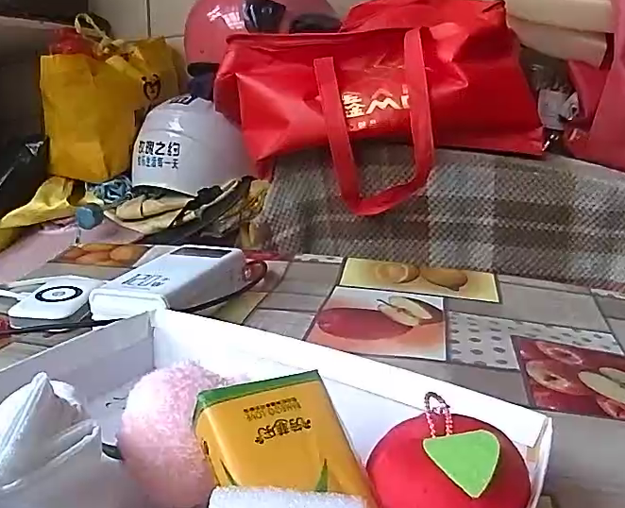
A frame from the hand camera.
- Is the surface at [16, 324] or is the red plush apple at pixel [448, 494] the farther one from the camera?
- The surface at [16, 324].
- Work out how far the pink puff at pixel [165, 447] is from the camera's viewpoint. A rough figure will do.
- 22 centimetres.
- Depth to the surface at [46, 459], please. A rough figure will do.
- 18 centimetres.
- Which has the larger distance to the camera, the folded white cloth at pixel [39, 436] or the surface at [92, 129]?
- The surface at [92, 129].
